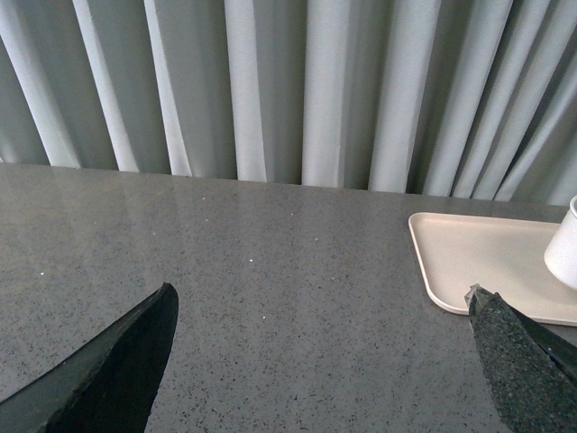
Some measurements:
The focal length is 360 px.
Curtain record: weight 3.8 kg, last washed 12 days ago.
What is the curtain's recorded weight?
3.8 kg
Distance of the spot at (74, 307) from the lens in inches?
16.4 inches
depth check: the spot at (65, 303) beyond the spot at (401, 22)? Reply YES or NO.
NO
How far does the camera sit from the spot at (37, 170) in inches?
29.6 inches
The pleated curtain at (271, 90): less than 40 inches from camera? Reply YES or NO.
YES
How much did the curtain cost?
The photo can't show what the curtain cost.
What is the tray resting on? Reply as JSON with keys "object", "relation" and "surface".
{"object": "tray", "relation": "on", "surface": "table"}
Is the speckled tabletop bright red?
No, the speckled tabletop is grey.
